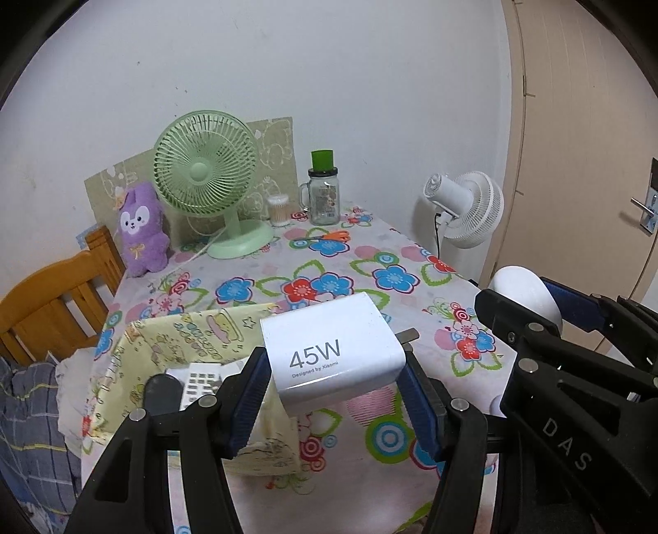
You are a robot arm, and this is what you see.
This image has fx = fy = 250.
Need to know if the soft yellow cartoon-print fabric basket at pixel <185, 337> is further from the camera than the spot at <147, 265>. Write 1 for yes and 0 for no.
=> 0
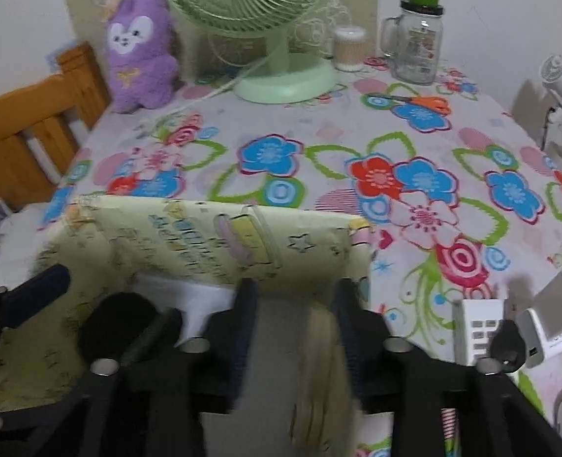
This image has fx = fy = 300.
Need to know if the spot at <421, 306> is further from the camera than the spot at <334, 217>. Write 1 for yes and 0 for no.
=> 1
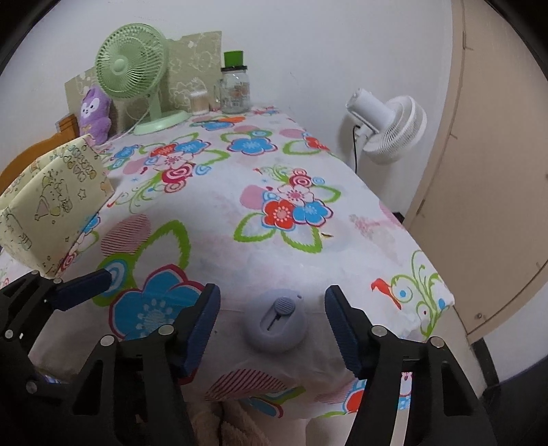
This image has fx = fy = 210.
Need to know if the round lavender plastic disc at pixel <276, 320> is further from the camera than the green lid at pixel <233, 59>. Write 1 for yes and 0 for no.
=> 0
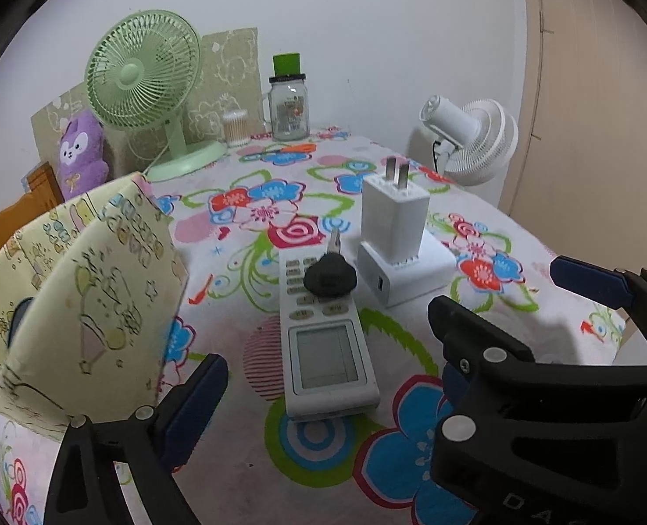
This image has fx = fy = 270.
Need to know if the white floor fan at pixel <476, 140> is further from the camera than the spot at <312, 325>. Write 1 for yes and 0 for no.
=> 1
